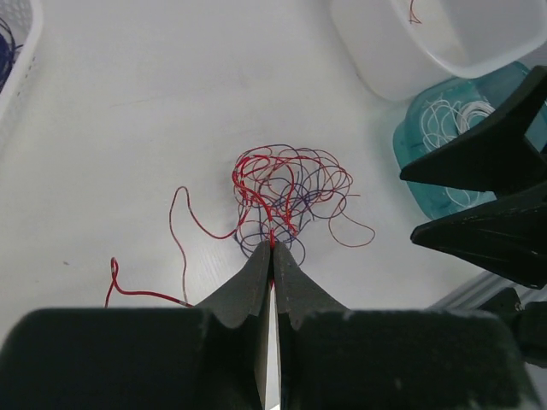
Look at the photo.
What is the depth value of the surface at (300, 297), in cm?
8.4
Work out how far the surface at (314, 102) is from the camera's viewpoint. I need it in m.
0.544
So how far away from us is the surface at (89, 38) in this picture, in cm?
44.6
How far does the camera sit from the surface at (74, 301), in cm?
39.1
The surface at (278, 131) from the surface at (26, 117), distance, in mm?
326
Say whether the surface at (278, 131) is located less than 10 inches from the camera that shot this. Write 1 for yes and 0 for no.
0
